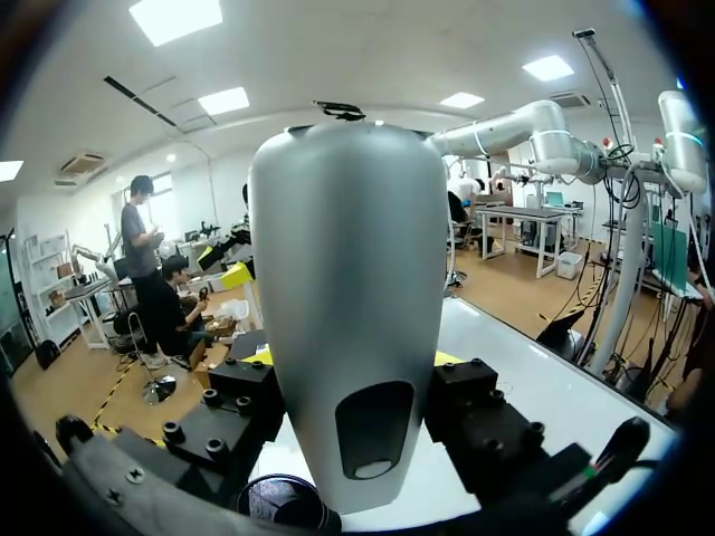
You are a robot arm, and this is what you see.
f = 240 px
- what is distance of the spot at pixel [480, 283] to the camera
- 245 cm
- Compare the depth of the spot at pixel [533, 307] and the spot at pixel [407, 373]. Which is farther?
- the spot at pixel [533, 307]
- For this image, determine the depth of the spot at pixel [502, 262].
- 293 cm
- what depth is the spot at pixel [350, 101] at
- 308 cm
